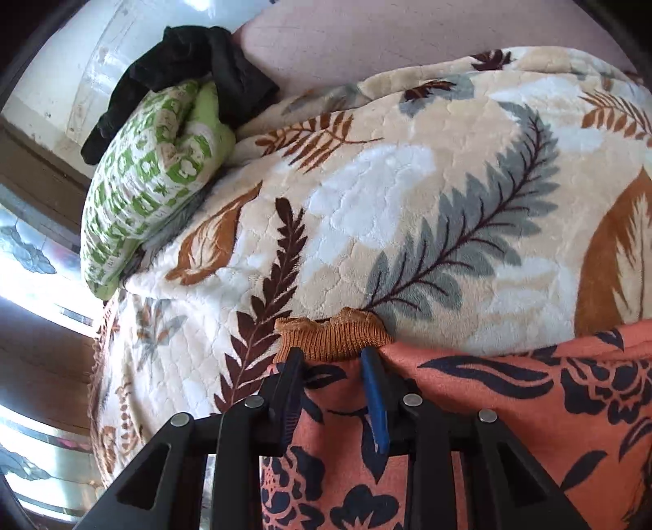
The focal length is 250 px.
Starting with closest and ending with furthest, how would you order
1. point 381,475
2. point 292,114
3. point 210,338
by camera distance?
point 381,475 < point 210,338 < point 292,114

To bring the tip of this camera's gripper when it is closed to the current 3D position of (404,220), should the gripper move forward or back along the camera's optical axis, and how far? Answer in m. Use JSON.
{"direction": "forward", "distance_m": 0.025}

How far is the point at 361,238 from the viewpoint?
0.165m

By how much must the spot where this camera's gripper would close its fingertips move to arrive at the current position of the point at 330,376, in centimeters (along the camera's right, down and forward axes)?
(-0.1, 0.6, -1.4)

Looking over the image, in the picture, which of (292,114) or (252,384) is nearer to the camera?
(252,384)

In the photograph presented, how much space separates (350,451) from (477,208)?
0.151 metres

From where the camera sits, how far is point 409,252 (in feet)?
0.480

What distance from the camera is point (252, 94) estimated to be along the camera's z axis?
246 millimetres

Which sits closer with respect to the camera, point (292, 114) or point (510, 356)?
point (510, 356)

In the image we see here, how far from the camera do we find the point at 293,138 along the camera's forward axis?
10.43 inches

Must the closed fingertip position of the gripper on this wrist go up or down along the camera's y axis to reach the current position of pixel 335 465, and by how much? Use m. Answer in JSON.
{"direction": "down", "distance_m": 0.042}

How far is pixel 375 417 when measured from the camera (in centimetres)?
7.8

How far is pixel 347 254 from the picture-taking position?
16.6 cm

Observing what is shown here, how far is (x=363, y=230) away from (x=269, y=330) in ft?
0.318

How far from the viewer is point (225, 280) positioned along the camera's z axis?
0.712 ft

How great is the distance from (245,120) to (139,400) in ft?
1.372

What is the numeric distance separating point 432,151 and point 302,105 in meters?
0.198

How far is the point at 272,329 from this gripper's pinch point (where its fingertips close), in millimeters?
62

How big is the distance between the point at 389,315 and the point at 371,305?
13mm

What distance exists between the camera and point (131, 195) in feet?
0.832

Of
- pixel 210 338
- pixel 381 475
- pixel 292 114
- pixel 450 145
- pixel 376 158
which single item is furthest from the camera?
pixel 292 114

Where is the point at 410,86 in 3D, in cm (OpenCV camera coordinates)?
(9.1, -22.8, 20.4)

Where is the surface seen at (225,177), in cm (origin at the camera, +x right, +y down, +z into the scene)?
(-15.1, -15.9, 31.4)

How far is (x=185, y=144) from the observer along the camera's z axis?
0.240 metres

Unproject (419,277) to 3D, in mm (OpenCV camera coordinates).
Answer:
(51, -6, 139)

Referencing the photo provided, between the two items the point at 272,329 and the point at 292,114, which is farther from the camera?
the point at 292,114

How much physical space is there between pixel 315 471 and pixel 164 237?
16.24 inches
